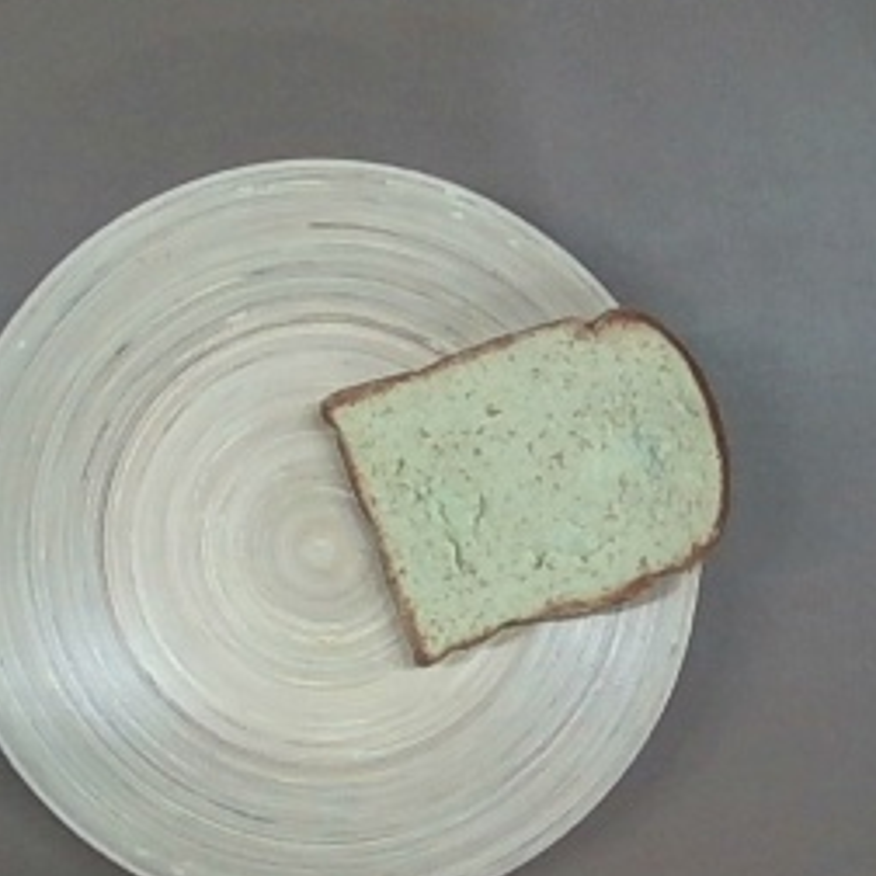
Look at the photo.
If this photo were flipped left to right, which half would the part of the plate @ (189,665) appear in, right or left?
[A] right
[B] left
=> A
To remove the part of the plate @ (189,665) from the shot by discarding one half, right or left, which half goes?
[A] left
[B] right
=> A
